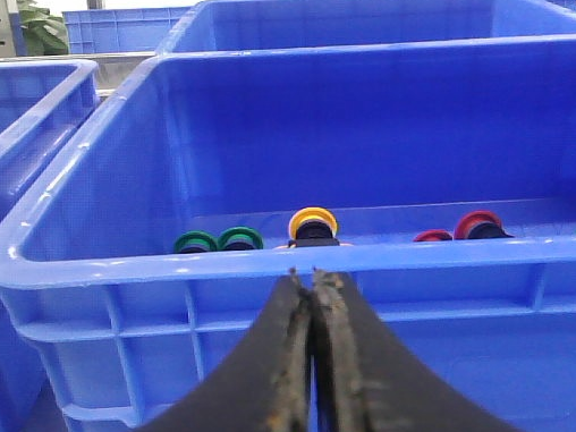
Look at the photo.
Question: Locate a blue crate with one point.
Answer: (x=117, y=267)

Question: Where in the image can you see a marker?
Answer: not in view

